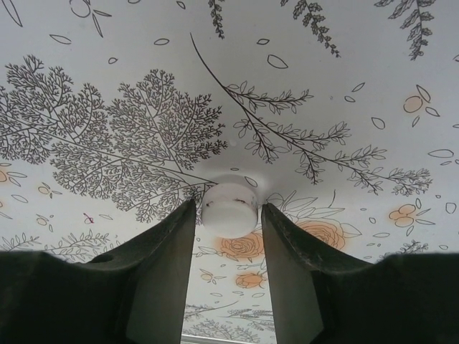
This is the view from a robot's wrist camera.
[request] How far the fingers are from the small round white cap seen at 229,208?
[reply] 1.6cm
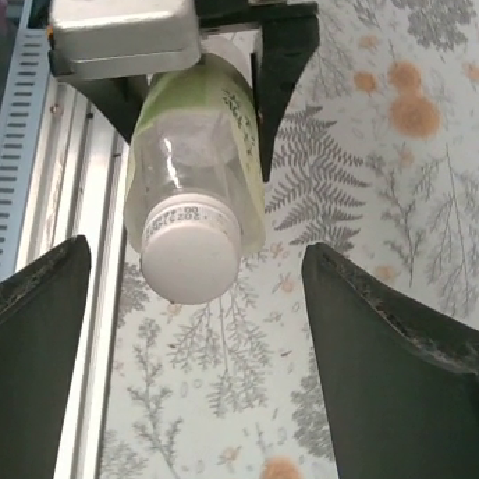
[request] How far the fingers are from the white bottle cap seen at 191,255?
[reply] 0.9cm
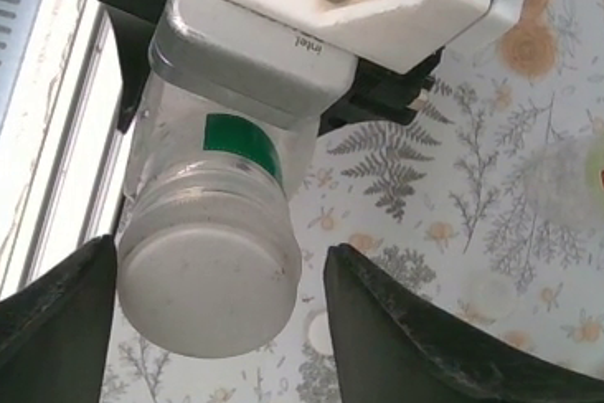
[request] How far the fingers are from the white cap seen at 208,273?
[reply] 1.2cm
